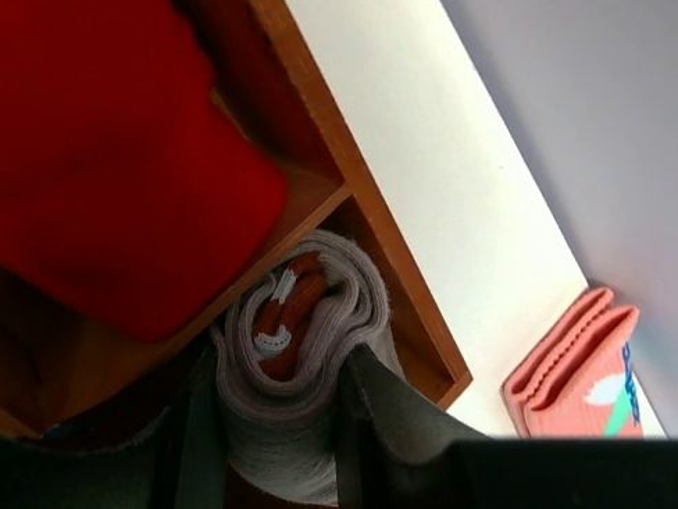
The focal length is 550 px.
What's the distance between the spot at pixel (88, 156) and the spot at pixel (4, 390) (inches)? Around 2.1 in
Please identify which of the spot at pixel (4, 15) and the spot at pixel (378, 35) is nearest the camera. The spot at pixel (4, 15)
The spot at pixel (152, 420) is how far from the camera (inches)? Around 3.0 in
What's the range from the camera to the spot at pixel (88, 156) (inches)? Around 3.8 in
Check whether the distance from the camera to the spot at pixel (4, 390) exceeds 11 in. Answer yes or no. No
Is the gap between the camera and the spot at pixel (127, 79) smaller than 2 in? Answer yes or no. No
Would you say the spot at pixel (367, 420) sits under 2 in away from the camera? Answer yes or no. No
